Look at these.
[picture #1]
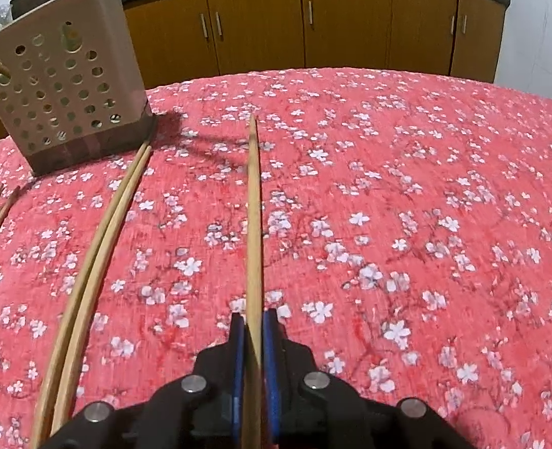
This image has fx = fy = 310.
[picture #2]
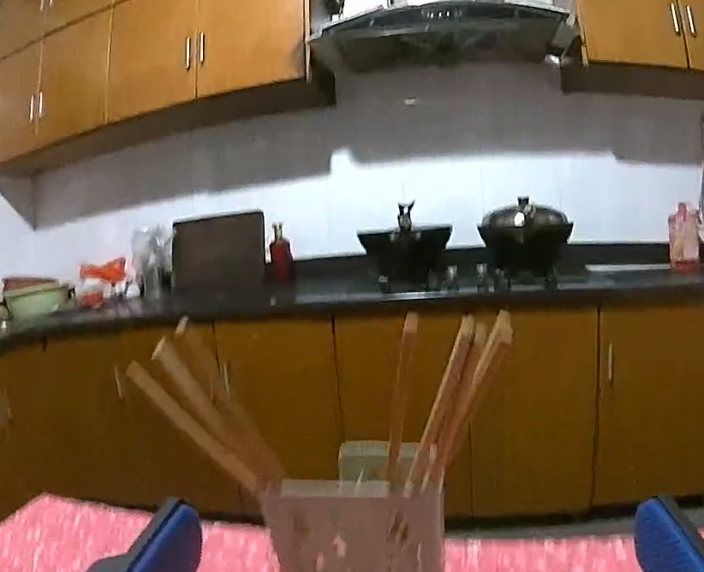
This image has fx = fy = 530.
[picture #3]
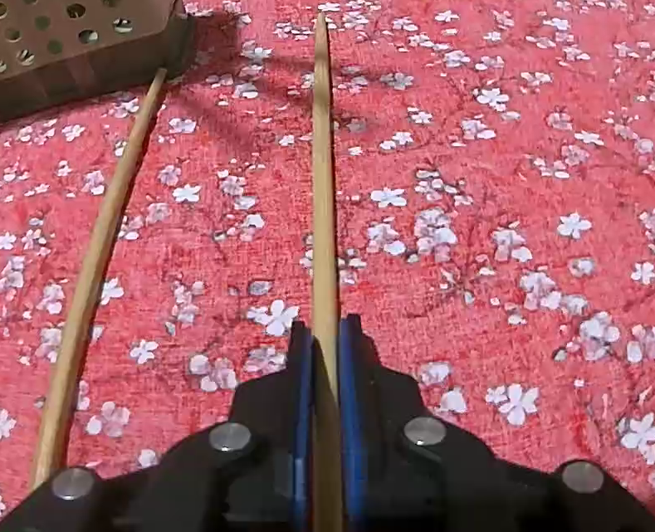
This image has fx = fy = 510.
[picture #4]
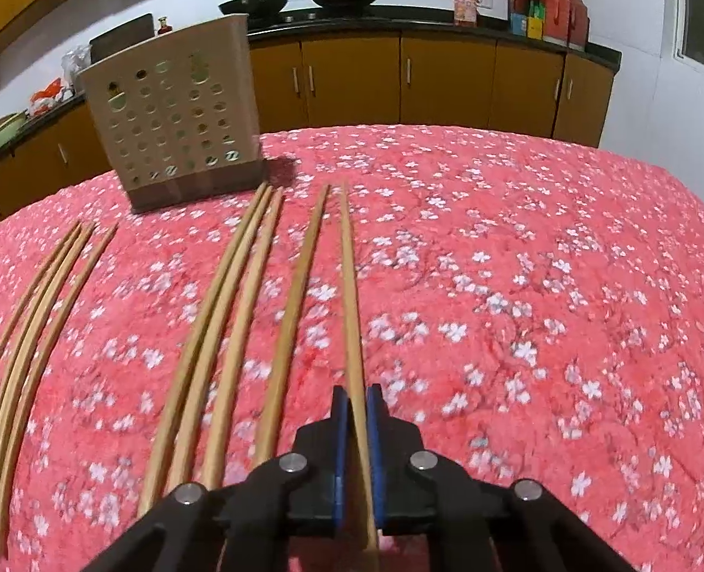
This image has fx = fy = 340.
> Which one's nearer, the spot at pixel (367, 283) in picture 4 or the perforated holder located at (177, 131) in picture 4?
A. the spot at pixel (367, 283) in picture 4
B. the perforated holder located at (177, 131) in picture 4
A
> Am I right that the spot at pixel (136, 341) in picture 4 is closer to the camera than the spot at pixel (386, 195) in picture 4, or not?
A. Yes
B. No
A
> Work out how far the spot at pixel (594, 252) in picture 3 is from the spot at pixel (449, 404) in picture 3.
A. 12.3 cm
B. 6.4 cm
B
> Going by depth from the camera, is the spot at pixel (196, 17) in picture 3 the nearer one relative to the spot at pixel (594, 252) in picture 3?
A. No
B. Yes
A
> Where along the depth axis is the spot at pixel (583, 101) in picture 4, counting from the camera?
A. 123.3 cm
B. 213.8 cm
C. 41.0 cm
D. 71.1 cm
A
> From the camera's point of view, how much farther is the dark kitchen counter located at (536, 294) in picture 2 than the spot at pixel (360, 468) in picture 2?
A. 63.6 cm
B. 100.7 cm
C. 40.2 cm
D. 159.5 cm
B
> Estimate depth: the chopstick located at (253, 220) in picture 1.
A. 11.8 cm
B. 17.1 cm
B
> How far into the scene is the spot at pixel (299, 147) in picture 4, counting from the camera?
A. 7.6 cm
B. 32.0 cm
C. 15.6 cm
B
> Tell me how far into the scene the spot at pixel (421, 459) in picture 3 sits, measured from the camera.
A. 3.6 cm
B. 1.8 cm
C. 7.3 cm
C
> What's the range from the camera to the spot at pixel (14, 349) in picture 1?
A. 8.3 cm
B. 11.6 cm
B
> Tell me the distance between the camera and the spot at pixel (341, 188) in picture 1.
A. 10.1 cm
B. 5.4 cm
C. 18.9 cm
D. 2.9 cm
C
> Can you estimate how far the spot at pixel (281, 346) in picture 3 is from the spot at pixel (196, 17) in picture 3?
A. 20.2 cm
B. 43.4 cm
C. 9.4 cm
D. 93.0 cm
A
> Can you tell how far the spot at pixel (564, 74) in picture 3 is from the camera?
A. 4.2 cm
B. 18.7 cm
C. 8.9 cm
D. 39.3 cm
B
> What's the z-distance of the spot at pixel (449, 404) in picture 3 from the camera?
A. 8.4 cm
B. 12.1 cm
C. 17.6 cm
B
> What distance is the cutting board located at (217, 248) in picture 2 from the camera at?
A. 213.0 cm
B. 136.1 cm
A
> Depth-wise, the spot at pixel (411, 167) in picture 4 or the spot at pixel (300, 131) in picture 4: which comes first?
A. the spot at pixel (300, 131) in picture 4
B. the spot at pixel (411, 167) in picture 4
B
